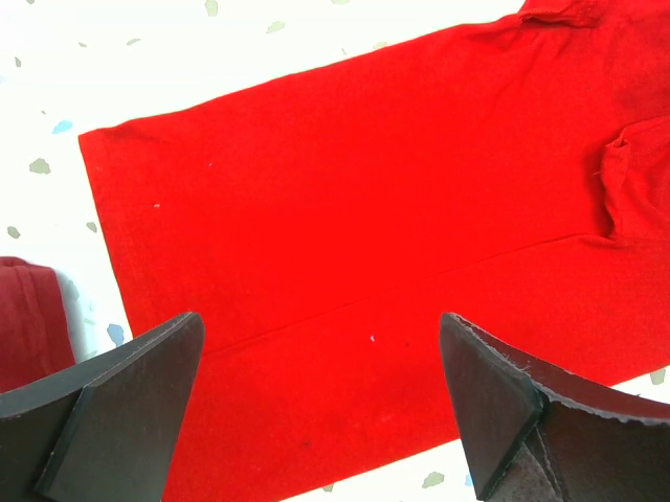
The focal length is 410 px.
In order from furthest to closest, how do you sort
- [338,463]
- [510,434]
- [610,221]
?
[610,221] > [338,463] > [510,434]

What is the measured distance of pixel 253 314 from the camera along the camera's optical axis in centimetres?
32.3

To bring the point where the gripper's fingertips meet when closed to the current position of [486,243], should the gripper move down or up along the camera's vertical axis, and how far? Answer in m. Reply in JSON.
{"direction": "up", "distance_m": 0.033}

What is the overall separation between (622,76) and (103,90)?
44.5 cm

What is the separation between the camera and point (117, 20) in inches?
13.99

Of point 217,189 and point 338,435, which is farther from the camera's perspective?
point 217,189

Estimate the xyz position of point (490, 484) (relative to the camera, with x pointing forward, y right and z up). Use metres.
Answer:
(0.100, 0.037, -0.057)

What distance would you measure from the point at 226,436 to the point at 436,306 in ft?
0.62

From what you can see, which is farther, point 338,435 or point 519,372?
point 338,435

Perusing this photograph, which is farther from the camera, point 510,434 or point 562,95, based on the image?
point 562,95

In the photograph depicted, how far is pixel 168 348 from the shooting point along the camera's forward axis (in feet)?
0.39

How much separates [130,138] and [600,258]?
39.9 cm

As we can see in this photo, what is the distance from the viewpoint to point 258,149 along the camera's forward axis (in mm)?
339

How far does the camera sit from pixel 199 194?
1.099 ft

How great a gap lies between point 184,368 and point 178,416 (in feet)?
0.05

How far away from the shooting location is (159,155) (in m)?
0.34

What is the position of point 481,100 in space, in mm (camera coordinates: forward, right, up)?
(343, 118, 130)

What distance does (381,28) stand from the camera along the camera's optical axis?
0.35 metres

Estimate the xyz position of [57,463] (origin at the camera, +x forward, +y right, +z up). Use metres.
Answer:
(0.071, -0.050, -0.037)

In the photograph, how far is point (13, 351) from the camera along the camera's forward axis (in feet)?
0.85

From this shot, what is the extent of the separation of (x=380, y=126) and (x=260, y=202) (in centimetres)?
11.9

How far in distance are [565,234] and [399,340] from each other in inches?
6.30

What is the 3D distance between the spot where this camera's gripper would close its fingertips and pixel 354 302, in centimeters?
17.6

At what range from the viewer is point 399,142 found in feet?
1.11

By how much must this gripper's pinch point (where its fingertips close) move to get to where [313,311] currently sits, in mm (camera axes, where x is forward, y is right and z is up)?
(175, -14, -20)

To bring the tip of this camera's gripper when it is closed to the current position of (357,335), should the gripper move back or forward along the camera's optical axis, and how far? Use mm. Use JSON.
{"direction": "forward", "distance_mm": 170}

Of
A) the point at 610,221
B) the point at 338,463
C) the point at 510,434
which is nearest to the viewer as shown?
the point at 510,434
